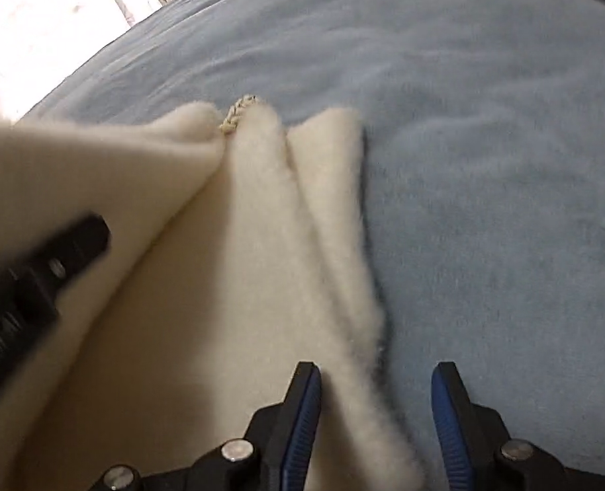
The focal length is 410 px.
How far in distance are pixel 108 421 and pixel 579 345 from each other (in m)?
0.189

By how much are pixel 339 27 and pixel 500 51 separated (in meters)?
0.200

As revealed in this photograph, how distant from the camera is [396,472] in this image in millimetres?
110

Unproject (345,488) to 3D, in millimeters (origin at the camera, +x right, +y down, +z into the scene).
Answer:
(11, 77, 111)

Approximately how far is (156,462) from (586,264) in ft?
0.607

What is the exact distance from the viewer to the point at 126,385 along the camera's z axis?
0.514ft

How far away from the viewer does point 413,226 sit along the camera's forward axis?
0.598 feet

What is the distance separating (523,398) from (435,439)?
0.107ft

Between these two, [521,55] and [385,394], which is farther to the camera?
[521,55]

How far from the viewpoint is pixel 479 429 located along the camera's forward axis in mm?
77

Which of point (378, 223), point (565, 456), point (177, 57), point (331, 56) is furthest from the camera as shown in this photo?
point (177, 57)

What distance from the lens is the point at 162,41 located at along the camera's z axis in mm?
672

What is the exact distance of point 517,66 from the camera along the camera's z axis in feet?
0.785

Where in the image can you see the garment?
(242, 289)

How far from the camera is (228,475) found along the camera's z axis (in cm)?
6.8

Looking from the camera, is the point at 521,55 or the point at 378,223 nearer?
the point at 378,223

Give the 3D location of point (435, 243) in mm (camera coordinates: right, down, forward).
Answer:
(58, -1, 171)

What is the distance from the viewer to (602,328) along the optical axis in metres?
0.113
